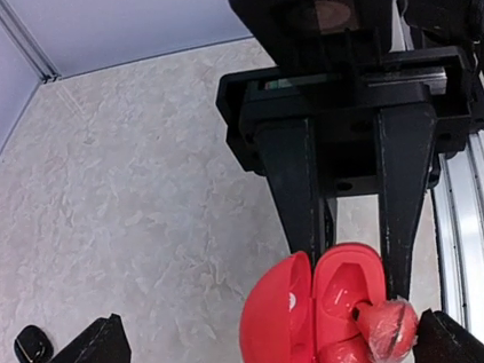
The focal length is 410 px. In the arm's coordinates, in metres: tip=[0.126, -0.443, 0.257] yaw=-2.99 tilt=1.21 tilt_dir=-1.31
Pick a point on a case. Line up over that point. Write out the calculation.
Case: pixel (292, 345)
Where the gripper would land: (269, 339)
Error right in the picture ≈ 0.006 m
Error up in the picture ≈ -0.002 m
Picture right, in the arm's axes = (cos(yaw), sin(yaw)) = (cos(-2.99), sin(-2.99)) = (-0.989, -0.151)
Picture up, in the arm's axes = (-sin(yaw), cos(yaw)) = (0.151, -0.989)
Move = error right · picture right + error up · picture up = 0.006 · (-0.989, -0.151) + (-0.002) · (0.151, -0.989) = (-0.006, 0.001) m
New position = tip + move = (0.126, -0.443) + (-0.006, 0.001) = (0.120, -0.442) m
Distance to move = √((-0.006)² + 0.001²) = 0.006 m
Lined up before the move (within 0.02 m)? 0.006 < 0.02, so yes
